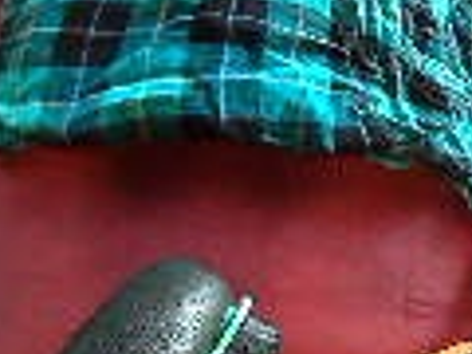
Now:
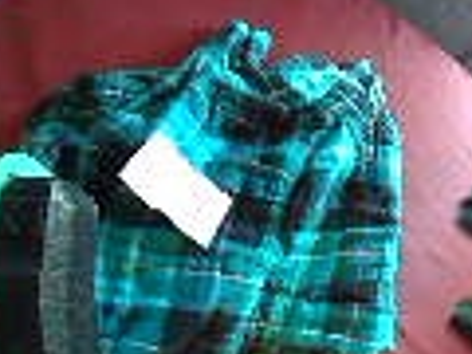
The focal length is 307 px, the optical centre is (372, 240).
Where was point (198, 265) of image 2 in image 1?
moved
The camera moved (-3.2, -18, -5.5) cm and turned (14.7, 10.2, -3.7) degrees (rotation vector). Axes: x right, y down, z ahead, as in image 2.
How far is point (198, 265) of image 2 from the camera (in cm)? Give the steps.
Match in image 1: it moved, so can't triangulate
Depth ≈ 15.6 cm
